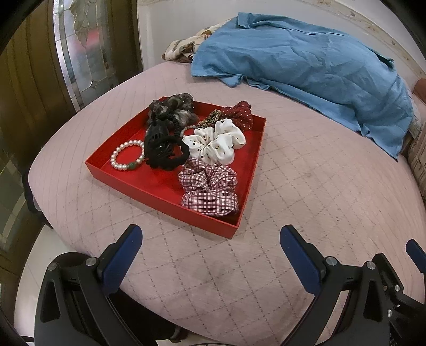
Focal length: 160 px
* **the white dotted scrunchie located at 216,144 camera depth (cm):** 21.1
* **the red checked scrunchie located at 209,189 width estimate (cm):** 7.3
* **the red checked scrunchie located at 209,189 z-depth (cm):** 19.1
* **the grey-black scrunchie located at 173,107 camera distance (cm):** 28.9
